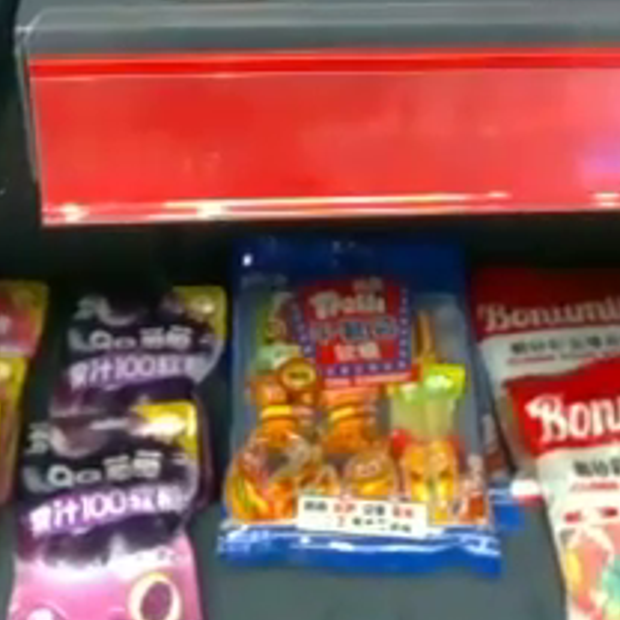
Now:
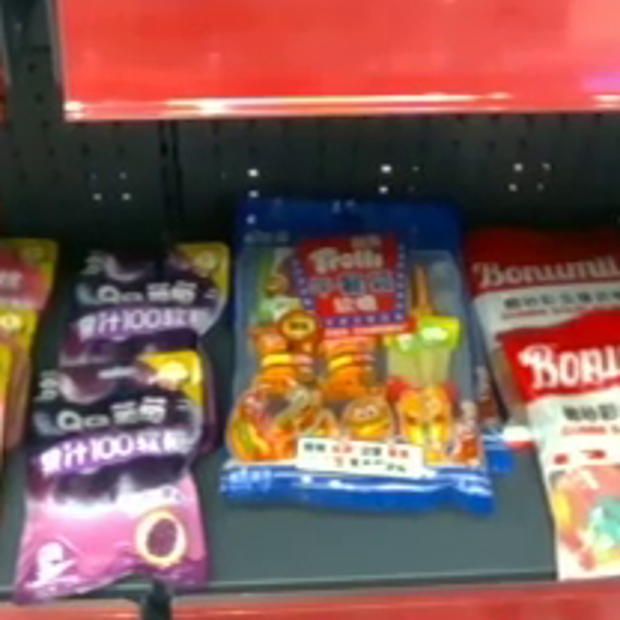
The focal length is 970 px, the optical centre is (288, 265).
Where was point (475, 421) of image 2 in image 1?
[482, 477]
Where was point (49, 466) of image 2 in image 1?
[38, 525]
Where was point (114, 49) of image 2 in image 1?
[94, 148]
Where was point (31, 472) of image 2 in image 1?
[20, 532]
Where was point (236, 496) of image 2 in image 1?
[234, 558]
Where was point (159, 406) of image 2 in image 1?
[153, 461]
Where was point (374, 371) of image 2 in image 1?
[376, 423]
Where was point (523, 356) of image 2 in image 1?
[531, 407]
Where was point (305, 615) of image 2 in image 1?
out of view
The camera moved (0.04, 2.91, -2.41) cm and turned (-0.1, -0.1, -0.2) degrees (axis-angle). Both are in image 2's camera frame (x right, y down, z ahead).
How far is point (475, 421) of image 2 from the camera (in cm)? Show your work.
Match in image 1: (482, 477)
Lens distortion: small
With the camera's turn undone = (482, 477) rotated by (0.1, 0.1, 0.2) degrees = (483, 476)
Shift in y = 476 − 421 = 55 px
Pixels from centre = 476 − 265 = 211 px
Depth = (focal length × move down − pixels from centre × move ahead) ÷ shift = (970 × 2.91 − 211 × (-2.41)) ÷ 55 = (2822.7 − (-508.51)) ÷ 55 = 3331.21 ÷ 55 = 60.6 cm
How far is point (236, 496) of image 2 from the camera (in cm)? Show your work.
Match in image 1: (234, 558)
Lens distortion: small
With the camera's turn undone = (234, 558) rotated by (0.1, 0.1, 0.2) degrees = (235, 556)
Shift in y = 556 − 496 = 60 px
Pixels from centre = 556 − 265 = 291 px
Depth = (focal length × move down − pixels from centre × move ahead) ÷ shift = (970 × 2.91 − 291 × (-2.41)) ÷ 60 = (2822.7 − (-701.31)) ÷ 60 = 3524.01 ÷ 60 = 58.7 cm
